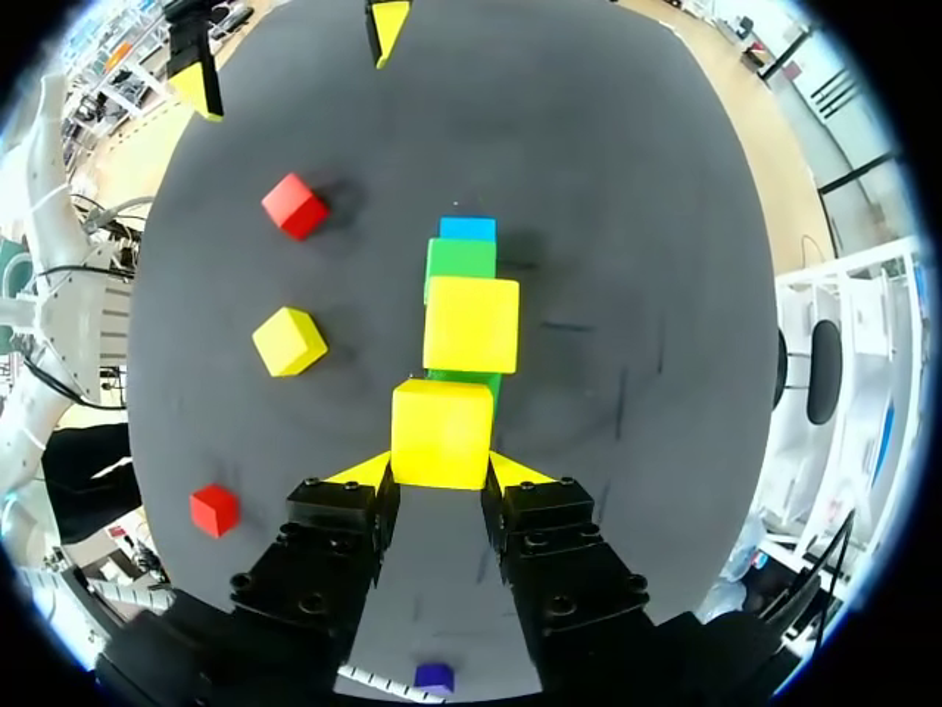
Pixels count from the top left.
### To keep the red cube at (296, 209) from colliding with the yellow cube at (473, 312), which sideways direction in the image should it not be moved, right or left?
Right

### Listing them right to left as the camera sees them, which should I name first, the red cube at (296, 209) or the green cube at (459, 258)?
The green cube

